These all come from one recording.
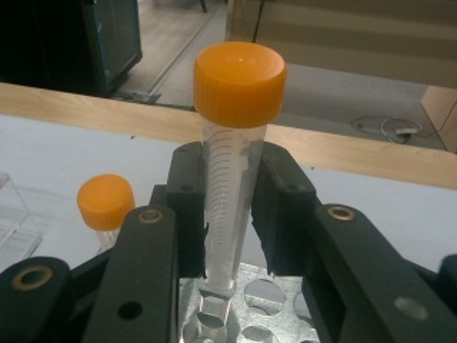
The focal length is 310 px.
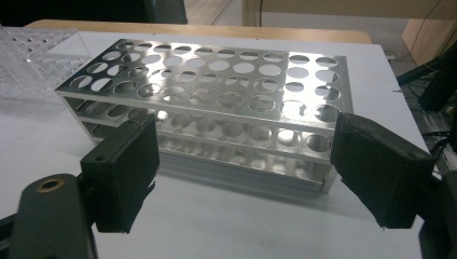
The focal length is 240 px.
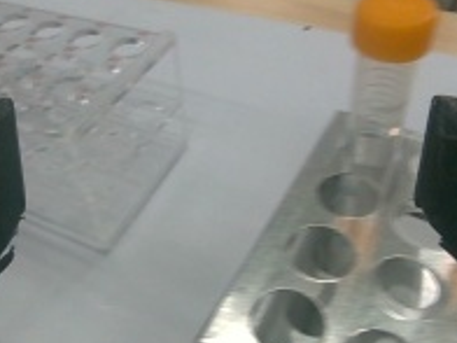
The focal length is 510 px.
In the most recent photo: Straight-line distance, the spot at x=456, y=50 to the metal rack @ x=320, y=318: 31.6 cm.
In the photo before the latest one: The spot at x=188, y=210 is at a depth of 19.5 cm.
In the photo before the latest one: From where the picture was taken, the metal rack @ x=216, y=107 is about 17.1 cm away.
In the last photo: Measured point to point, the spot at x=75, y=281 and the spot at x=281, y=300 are 12.1 cm apart.
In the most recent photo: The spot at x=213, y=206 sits 25.4 cm from the camera.
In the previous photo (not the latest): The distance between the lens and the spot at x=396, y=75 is 148.0 cm.
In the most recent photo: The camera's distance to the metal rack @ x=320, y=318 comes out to 13.1 cm.
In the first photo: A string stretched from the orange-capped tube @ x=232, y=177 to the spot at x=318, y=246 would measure 2.5 cm.
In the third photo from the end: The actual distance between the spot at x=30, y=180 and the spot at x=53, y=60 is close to 118.4 cm.
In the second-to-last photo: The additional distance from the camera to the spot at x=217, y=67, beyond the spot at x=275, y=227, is 3.2 cm.
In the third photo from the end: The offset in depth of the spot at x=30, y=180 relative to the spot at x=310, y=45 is -106.5 cm.
